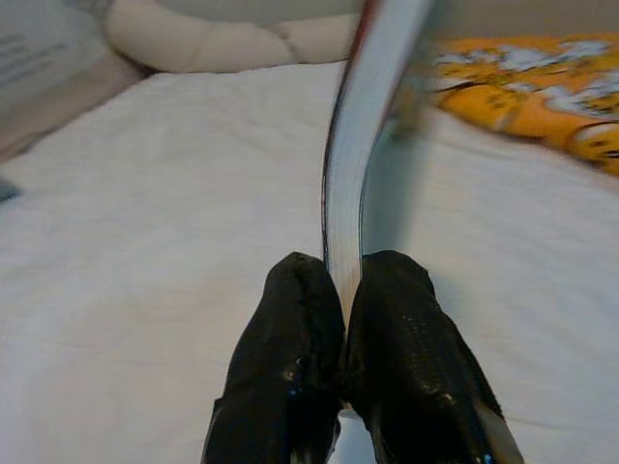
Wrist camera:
| est. distance point x=552, y=115 to point x=31, y=402 (cm) | 66.1 |
| est. distance point x=502, y=187 to point x=129, y=371 (cm) | 44.6 |
| est. distance point x=73, y=269 to point x=150, y=121 (cm) | 48.2 |
| measured depth of point x=502, y=187 (cm) | 47.8 |
| point x=552, y=115 observed depth (cm) | 53.8 |
| point x=73, y=269 depth value (cm) | 41.4 |
| depth to point x=150, y=121 (cm) | 80.9 |
| distance camera to point x=31, y=402 (cm) | 29.1 |
